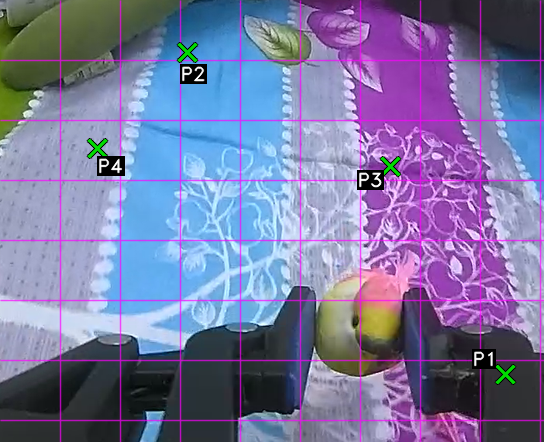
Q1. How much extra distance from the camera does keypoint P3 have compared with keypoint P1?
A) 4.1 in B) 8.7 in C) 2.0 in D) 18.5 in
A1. B)

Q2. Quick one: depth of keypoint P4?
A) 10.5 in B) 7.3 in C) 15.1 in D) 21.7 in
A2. A)

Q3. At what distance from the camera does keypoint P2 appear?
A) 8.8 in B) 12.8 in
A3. B)

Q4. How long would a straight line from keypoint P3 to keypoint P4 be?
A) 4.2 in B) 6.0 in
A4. B)

